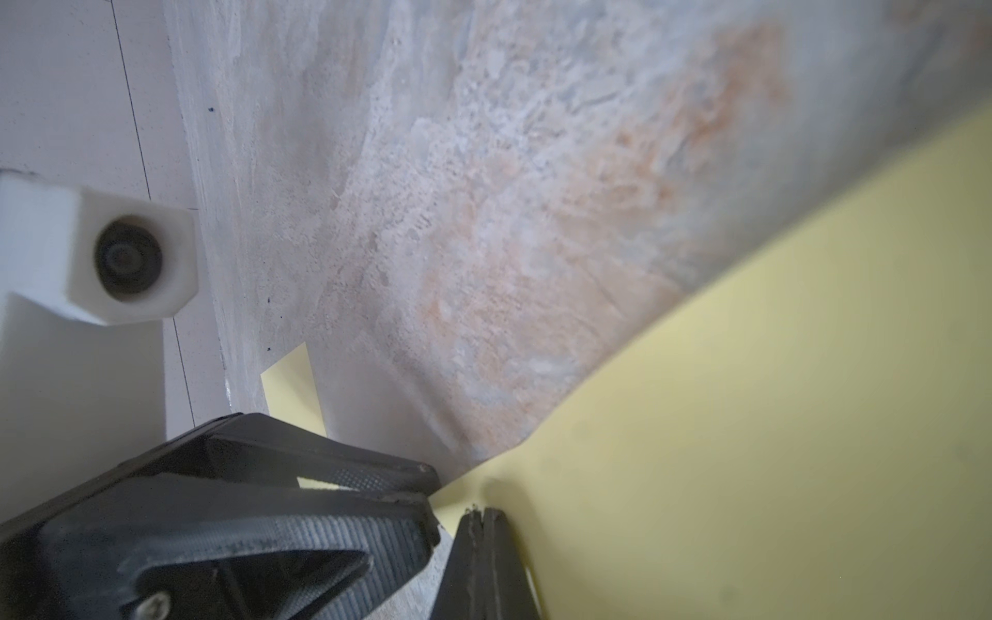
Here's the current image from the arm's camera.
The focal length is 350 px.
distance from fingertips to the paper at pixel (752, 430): 7.0 cm
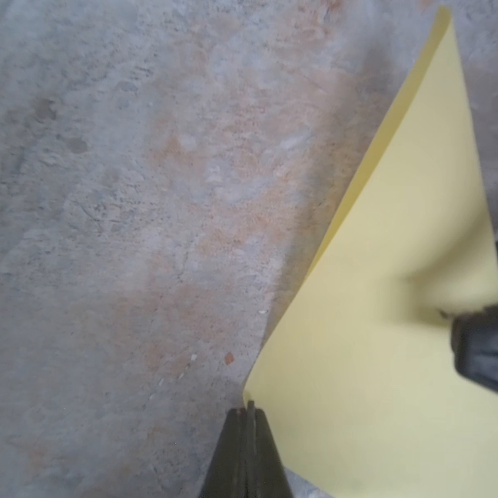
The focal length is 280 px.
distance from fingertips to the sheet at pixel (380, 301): 5.7 cm
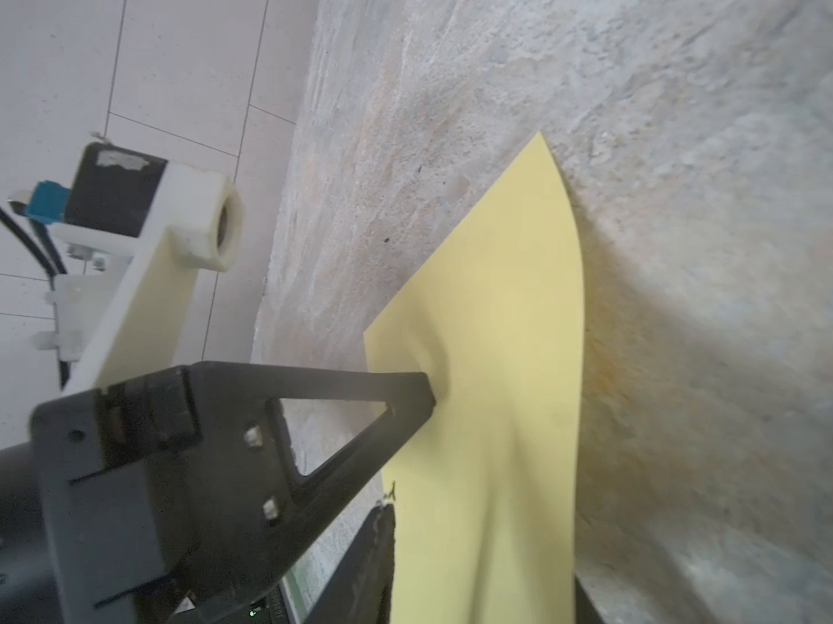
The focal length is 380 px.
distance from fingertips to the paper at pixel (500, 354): 5.7 cm
